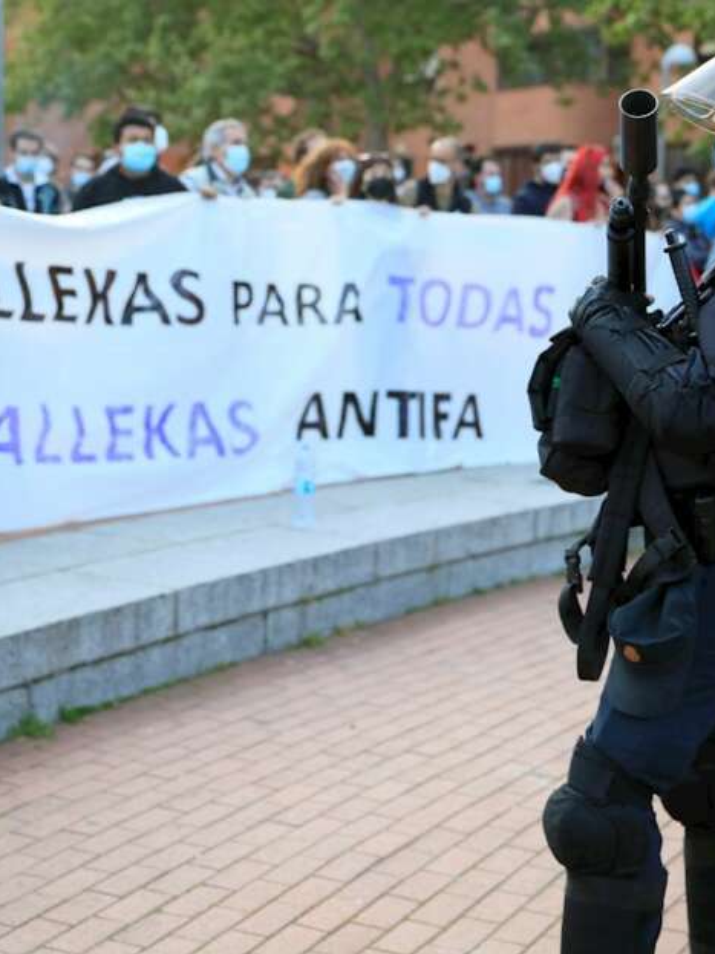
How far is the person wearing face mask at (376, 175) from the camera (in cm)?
1132.8
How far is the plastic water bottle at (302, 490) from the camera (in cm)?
828.9
